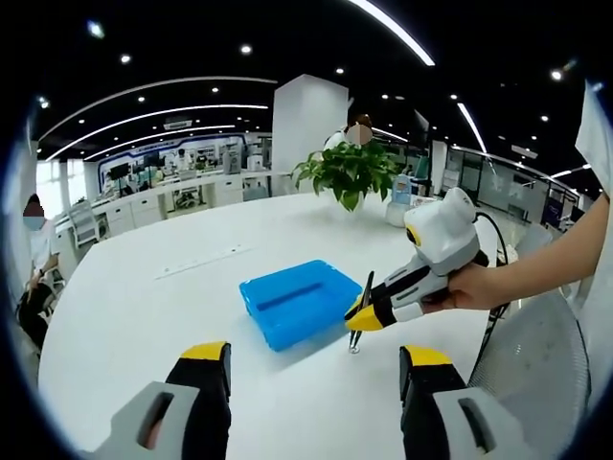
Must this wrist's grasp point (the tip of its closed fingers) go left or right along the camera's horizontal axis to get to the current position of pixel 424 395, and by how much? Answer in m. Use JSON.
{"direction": "right", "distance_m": 0.040}

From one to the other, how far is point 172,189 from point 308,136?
2.064 meters

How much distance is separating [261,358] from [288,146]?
10.635 ft

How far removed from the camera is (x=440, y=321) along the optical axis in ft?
0.991

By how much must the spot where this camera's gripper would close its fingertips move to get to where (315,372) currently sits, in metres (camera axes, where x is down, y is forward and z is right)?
(0.105, 0.113, -0.006)

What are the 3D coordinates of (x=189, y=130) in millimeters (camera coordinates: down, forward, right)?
(-3170, 3978, -3481)

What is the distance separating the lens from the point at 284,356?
250 millimetres

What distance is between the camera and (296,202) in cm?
103.7

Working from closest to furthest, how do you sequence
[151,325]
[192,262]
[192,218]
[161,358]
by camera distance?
[161,358], [151,325], [192,262], [192,218]

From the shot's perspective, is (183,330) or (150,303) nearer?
(183,330)

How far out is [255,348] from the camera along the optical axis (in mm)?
257

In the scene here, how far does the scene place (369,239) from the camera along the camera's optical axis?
631 mm

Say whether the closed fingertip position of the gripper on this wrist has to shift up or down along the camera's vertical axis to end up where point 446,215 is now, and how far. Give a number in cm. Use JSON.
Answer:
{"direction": "up", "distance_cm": 8.9}

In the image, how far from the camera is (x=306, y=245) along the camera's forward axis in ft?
1.871

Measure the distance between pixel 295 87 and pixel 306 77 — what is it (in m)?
0.259

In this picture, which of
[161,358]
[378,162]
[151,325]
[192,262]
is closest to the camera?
[161,358]

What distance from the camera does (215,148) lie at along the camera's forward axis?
464.2 centimetres

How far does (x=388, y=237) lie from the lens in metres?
0.656

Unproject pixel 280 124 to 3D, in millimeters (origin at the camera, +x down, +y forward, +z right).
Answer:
(-2115, 2953, -637)

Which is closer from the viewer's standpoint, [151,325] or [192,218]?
[151,325]

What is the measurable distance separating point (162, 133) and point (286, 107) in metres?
3.707

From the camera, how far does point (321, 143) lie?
281.6 centimetres

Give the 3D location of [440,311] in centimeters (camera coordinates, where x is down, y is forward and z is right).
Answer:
(12.5, 32.5, 23.8)

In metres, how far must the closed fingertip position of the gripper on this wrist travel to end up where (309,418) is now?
0.144

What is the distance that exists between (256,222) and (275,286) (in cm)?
45.1

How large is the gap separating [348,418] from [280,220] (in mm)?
691

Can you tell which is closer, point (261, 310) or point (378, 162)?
point (261, 310)
